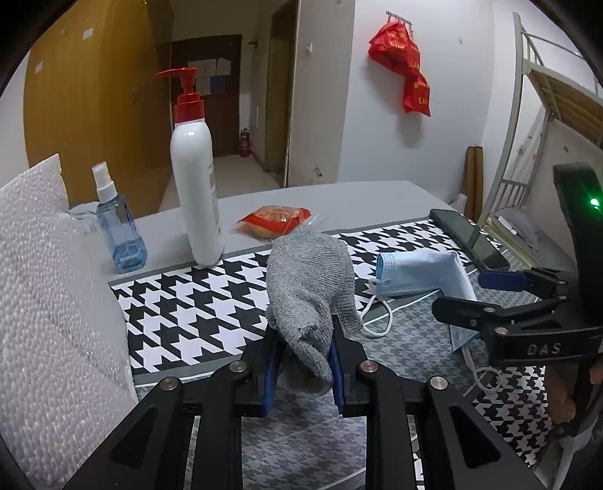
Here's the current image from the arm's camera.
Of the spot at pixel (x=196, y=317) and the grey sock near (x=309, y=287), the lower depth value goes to the grey sock near (x=309, y=287).
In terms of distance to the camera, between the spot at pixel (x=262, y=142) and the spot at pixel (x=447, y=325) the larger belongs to the spot at pixel (x=262, y=142).
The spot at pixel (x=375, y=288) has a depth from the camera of 21.0 centimeters.
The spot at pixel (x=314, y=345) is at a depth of 8.9 centimeters.
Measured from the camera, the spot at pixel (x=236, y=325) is 18.1 centimeters away.
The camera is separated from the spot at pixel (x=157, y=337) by 16.1 centimeters.
